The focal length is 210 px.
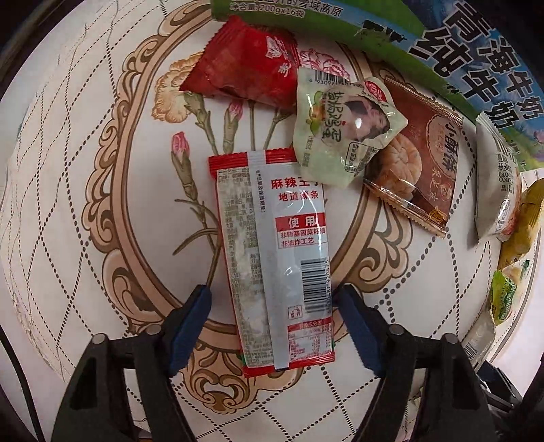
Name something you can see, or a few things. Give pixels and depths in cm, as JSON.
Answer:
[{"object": "red-and-silver packet", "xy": [272, 258], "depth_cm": 9.7}]

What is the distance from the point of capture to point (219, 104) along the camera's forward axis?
0.096 meters

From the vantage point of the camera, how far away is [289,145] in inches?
3.85

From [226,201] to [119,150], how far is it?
0.252 ft

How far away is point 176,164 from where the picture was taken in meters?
0.096

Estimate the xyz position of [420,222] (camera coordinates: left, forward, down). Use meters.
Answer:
(-0.082, 0.096, -0.005)

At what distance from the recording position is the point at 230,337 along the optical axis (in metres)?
0.106

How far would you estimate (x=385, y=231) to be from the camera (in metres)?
0.101

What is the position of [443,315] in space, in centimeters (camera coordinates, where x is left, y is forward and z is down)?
(-12.0, 10.1, 5.9)

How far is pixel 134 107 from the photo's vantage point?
0.295 ft

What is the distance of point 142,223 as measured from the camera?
9.6 cm

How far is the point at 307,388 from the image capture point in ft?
0.353

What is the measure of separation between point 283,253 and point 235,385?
0.316 feet

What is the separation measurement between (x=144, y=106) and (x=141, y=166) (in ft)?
0.128

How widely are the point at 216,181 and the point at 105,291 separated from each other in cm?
10.1
